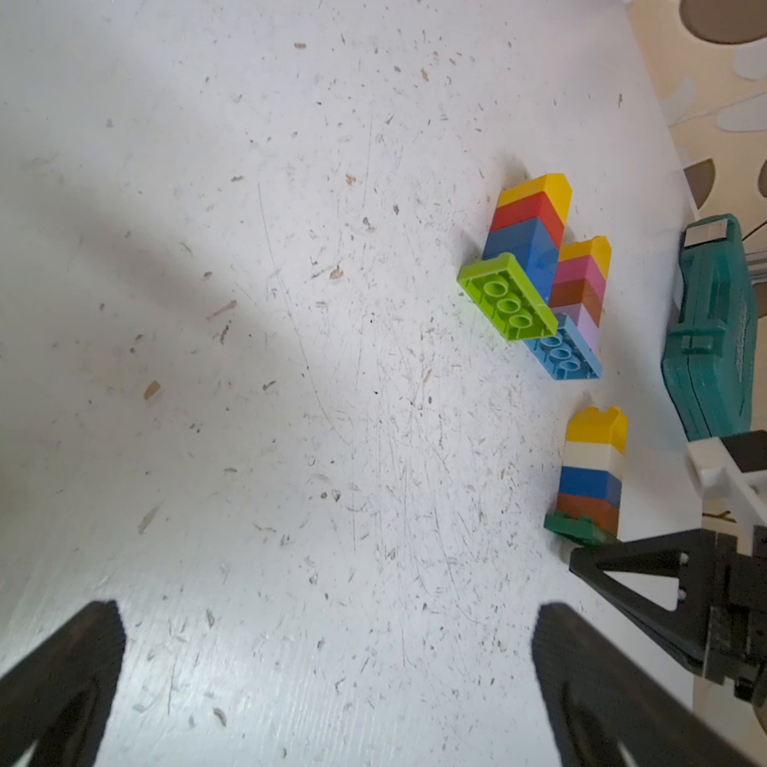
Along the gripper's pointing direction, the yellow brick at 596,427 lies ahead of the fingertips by 212 mm.
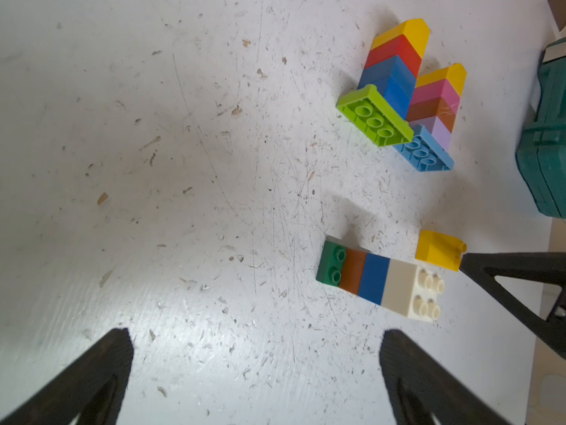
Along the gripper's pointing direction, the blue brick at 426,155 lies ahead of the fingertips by 174 mm.
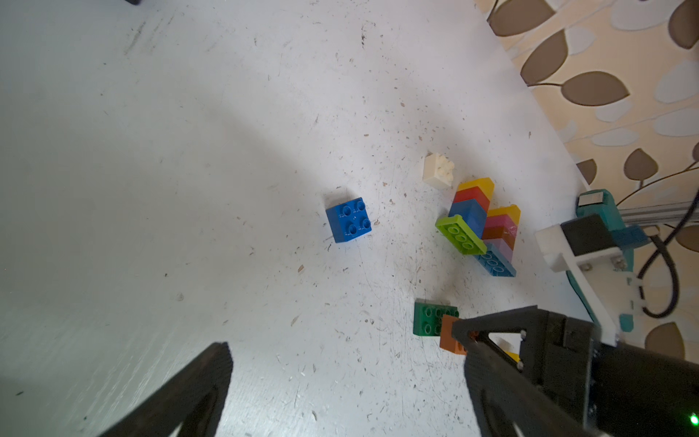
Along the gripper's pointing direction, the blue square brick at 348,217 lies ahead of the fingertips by 132 mm.
